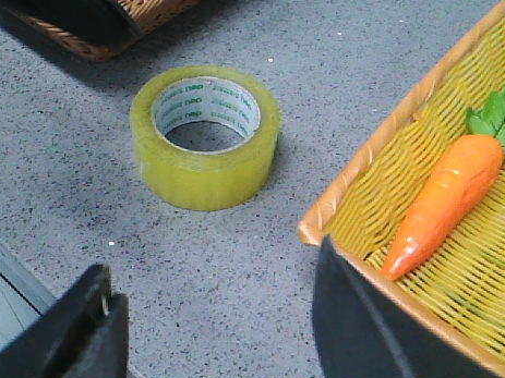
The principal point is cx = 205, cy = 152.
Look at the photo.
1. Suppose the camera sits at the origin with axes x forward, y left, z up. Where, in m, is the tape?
(0.370, 0.003, -0.020)
